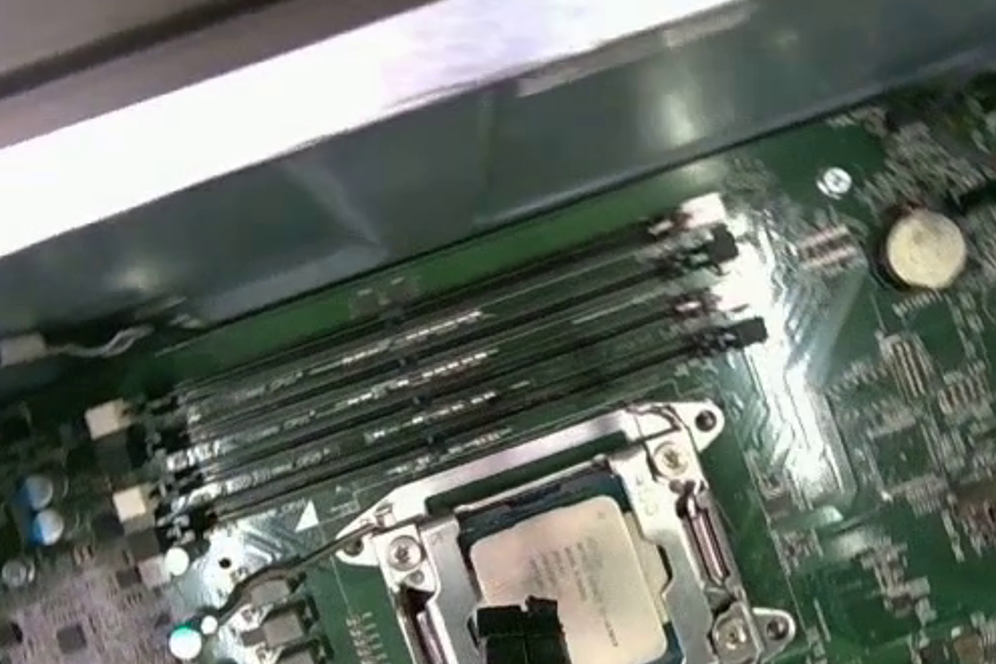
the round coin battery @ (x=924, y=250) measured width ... 0.02 m
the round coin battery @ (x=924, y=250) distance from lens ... 0.20 m
